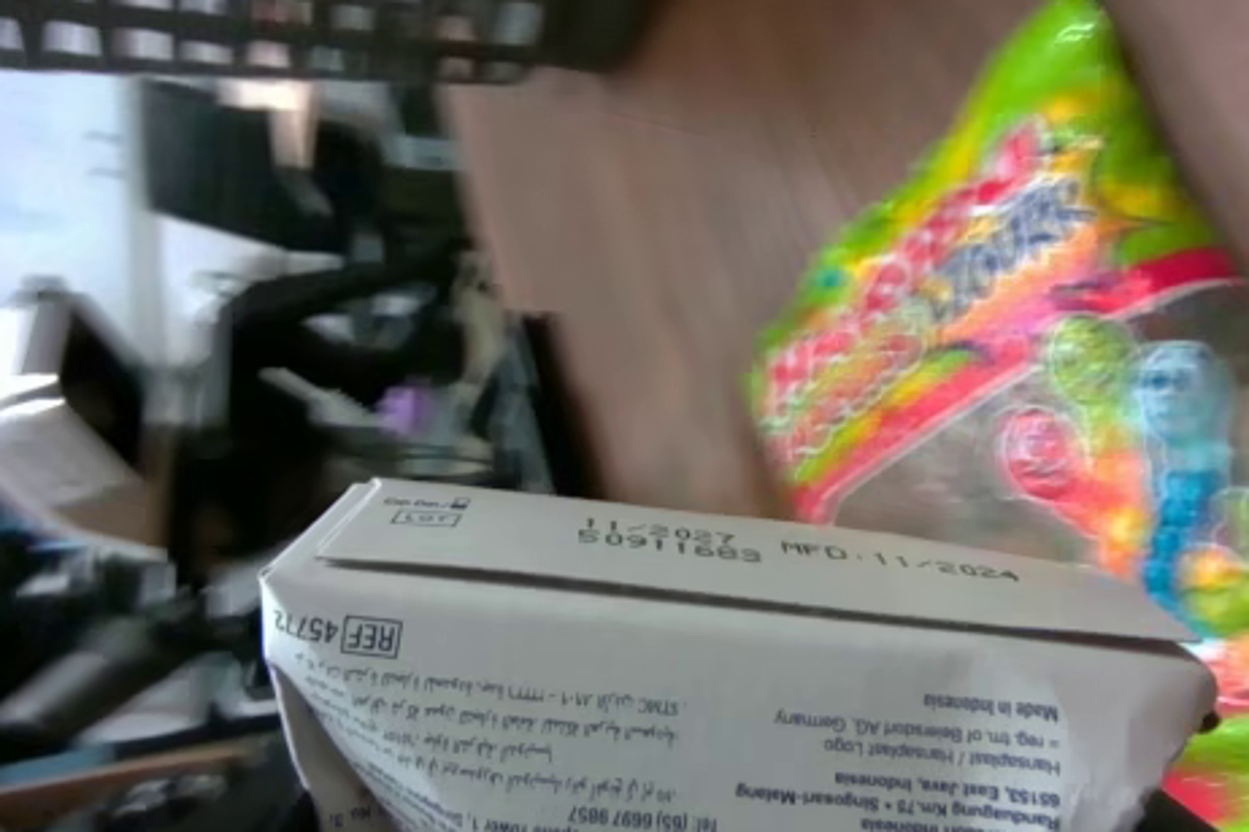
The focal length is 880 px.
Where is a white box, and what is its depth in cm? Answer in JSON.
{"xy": [639, 709], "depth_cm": 6.6}
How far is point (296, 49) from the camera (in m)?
0.34
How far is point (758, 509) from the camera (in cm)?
32.2
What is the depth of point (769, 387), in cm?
26.3
